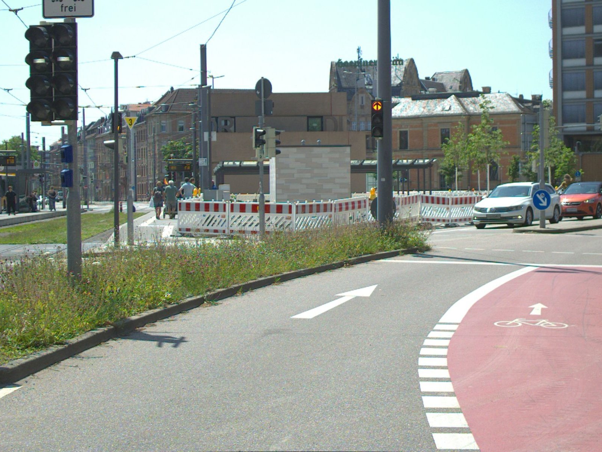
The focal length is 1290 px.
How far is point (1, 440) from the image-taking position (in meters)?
7.86

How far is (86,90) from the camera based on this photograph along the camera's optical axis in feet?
46.5

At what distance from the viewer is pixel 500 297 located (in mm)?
17827

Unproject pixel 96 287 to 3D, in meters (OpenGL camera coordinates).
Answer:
(-2.03, -0.61, -12.85)

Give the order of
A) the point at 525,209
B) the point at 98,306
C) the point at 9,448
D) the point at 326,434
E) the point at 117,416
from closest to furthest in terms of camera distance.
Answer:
the point at 9,448, the point at 326,434, the point at 117,416, the point at 98,306, the point at 525,209

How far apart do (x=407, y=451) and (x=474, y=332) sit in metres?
6.36

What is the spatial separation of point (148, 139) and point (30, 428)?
1027 inches

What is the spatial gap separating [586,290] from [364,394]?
10209 millimetres

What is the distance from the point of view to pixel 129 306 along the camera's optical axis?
14156 millimetres

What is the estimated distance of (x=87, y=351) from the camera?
1138 cm

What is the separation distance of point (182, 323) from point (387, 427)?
610 centimetres

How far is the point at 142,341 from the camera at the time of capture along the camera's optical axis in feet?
41.5

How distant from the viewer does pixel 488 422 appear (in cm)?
854

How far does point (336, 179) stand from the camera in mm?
46316

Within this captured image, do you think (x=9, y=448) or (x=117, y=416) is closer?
(x=9, y=448)

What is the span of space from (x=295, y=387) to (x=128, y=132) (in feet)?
69.5

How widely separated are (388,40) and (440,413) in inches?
770

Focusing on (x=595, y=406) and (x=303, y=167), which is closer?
(x=595, y=406)

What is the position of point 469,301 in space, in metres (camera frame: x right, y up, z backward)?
(2.25, -1.00, -17.21)

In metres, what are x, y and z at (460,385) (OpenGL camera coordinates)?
(1.25, -1.24, -10.14)

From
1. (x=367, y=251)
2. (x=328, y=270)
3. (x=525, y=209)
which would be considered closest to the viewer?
(x=328, y=270)

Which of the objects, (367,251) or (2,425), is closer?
(2,425)

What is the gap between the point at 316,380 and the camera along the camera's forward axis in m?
10.3
